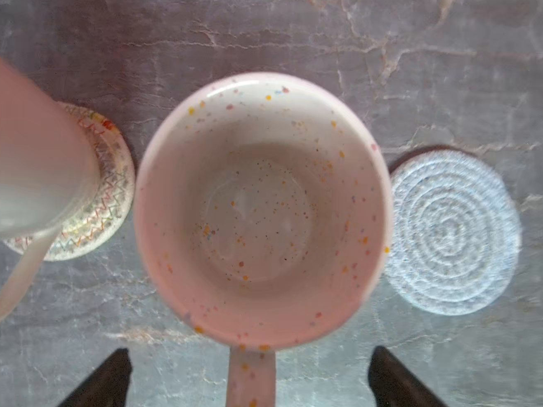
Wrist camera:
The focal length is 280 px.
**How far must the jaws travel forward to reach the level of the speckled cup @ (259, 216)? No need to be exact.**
0.10 meters.

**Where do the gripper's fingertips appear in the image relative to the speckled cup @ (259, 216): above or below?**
Below.

